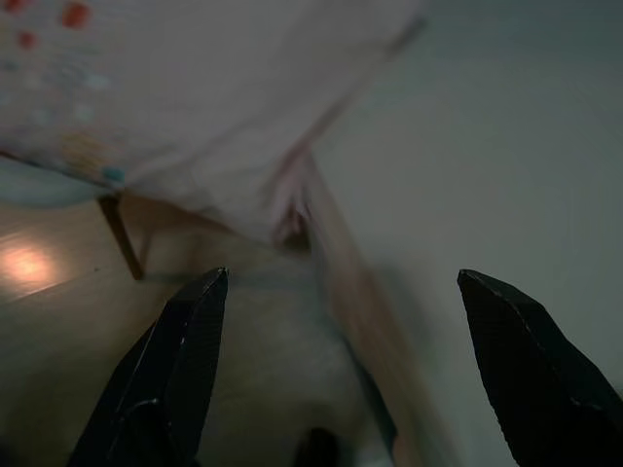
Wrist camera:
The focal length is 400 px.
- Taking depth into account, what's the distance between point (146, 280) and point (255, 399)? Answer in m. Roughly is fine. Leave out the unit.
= 0.36
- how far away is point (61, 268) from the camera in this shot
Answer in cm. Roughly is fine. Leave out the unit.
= 91
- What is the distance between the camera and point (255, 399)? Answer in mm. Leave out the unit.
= 822
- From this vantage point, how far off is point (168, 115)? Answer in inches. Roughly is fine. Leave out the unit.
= 16
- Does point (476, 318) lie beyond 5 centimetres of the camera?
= Yes
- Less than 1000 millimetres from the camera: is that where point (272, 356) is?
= Yes
